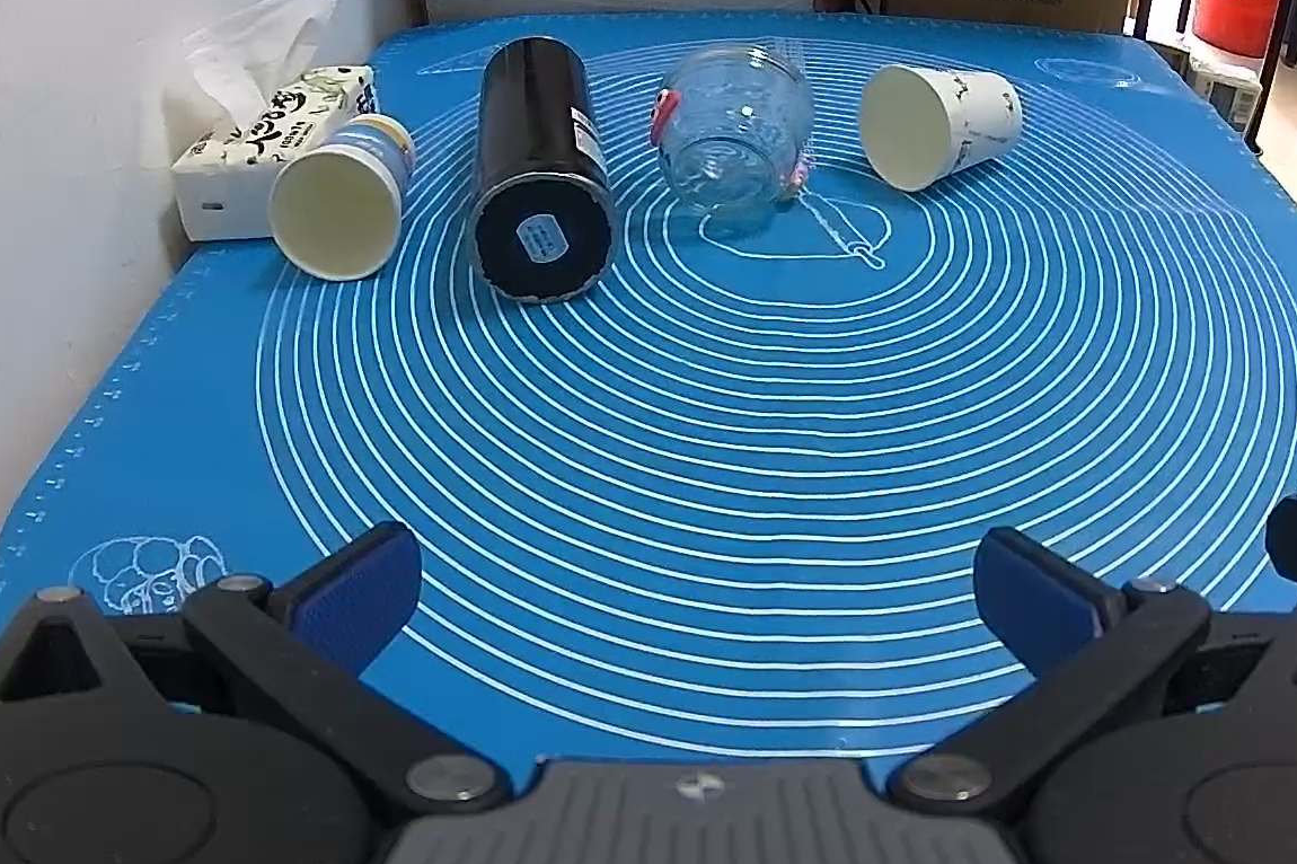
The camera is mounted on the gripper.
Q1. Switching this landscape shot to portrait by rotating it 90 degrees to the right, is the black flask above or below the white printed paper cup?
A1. above

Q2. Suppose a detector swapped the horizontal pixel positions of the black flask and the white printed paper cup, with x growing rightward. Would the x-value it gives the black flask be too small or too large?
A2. too large

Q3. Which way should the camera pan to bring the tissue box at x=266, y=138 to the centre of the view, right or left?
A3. left

